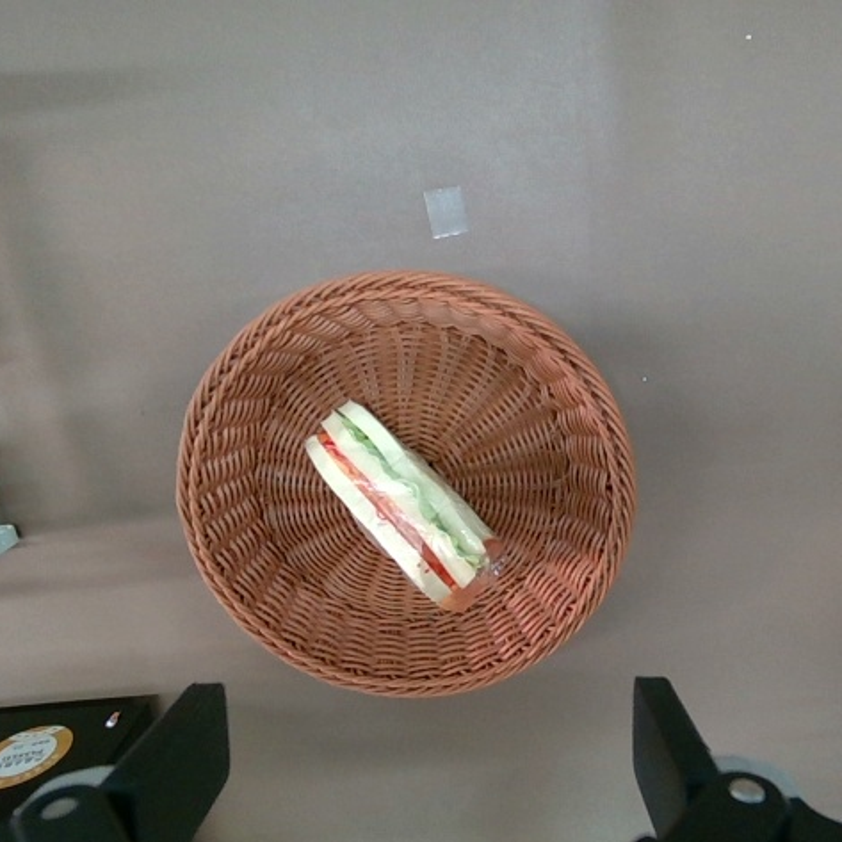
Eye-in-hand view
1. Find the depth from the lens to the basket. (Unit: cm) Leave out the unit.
47.2
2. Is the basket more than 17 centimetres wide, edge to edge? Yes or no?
Yes.
